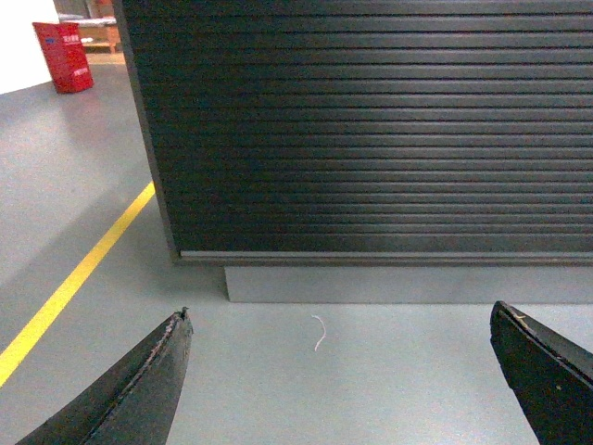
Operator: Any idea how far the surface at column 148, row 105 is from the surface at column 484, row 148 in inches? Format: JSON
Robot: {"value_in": 23.1}
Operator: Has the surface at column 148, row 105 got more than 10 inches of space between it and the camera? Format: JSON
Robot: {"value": true}
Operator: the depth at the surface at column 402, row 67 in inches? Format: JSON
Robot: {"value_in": 23.4}
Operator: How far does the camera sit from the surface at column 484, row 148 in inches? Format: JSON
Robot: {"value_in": 25.8}
